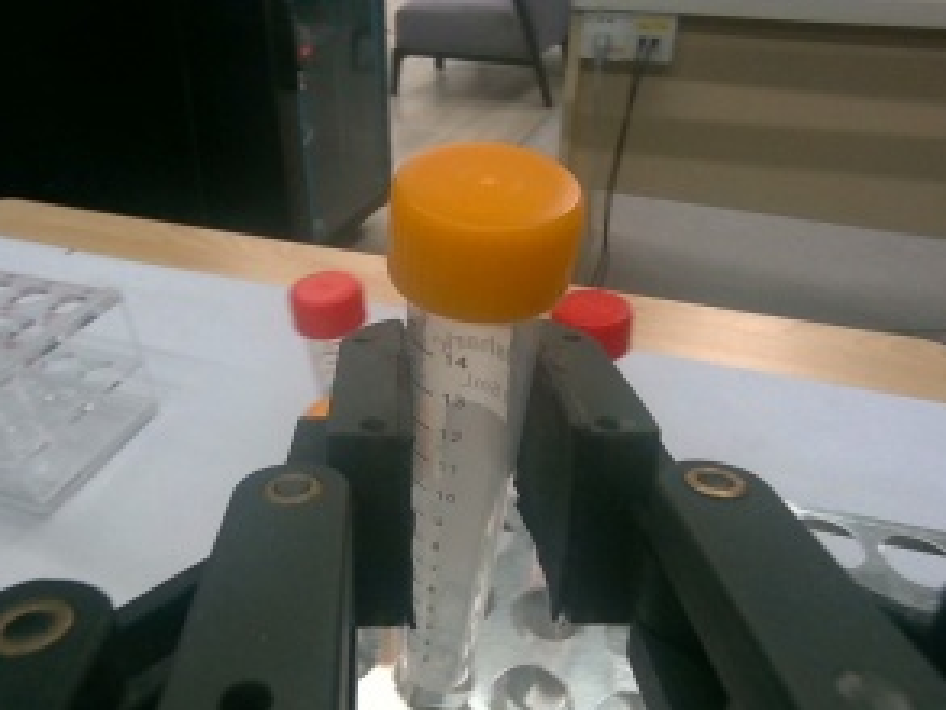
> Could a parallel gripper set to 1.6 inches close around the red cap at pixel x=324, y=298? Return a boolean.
true
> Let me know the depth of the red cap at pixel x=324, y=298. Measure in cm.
about 19.1 centimetres
